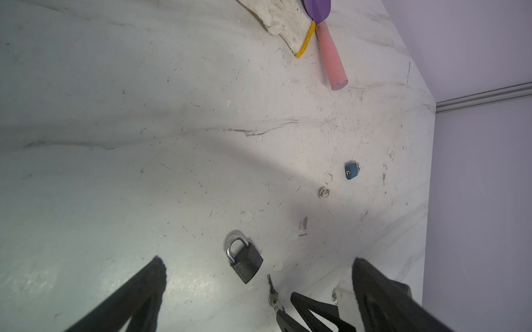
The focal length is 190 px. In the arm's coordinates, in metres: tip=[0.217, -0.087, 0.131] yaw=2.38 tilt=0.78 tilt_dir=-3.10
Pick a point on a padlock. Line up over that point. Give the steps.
Padlock: pixel (246, 263)
Spot straight below the gripper: (193, 223)
Offset right in the picture ≈ 0.057 m
Offset up in the picture ≈ -0.047 m
Picture right, in the arm's axes = (cos(yaw), sin(yaw)) = (cos(2.38), sin(2.38)) = (-0.724, 0.690)
Picture up, in the arm's axes = (-sin(yaw), cos(yaw)) = (-0.690, -0.724)
Move = offset right · picture right + offset up · picture up = 0.057 · (-0.724, 0.690) + (-0.047) · (-0.690, -0.724) = (-0.009, 0.073) m
Target = tip + move = (0.217, -0.087) + (-0.009, 0.073) = (0.208, -0.014) m
Distance to move = √((-0.009)² + 0.073²) = 0.074 m
Lined up already (within 0.02 m)? 0.074 ≥ 0.02, so no
